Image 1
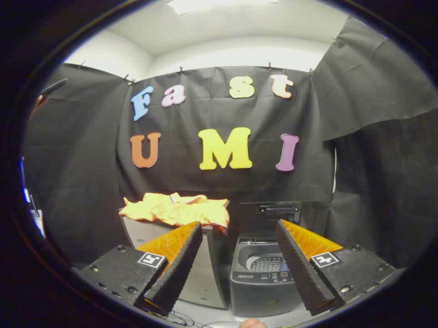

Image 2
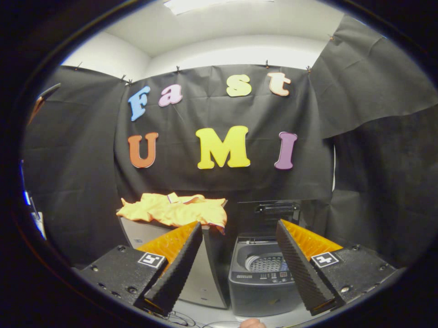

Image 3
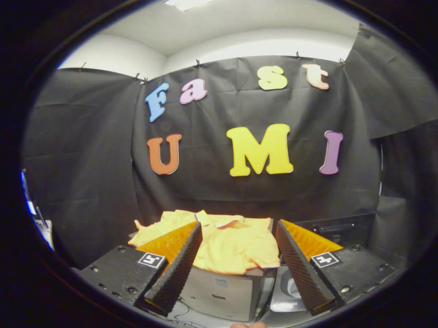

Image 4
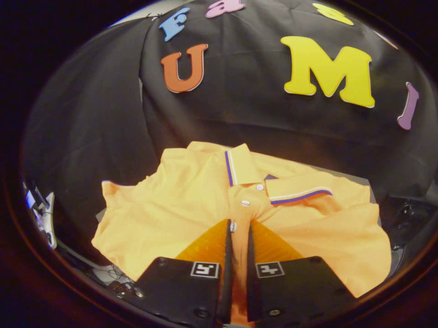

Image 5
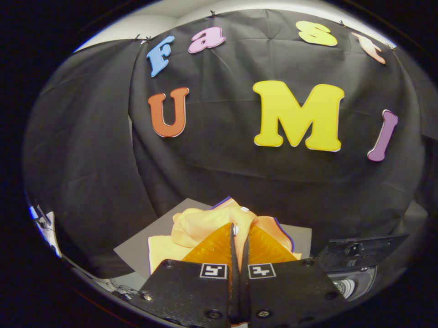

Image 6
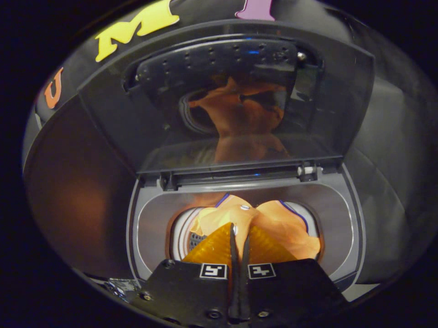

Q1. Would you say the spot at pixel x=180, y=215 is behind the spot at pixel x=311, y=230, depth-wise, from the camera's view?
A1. Yes

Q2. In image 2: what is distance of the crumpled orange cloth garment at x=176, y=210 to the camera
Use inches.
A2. 18.0

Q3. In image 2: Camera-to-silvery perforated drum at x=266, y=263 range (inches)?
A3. 15.7

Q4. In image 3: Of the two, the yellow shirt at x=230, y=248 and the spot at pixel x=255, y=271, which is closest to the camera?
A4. spot at pixel x=255, y=271

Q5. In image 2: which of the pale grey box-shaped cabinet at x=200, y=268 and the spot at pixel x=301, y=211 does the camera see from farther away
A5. spot at pixel x=301, y=211

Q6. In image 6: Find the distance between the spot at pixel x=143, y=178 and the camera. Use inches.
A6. 9.9

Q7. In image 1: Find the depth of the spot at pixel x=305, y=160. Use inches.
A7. 34.4

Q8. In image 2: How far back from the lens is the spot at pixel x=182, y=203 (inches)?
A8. 21.0

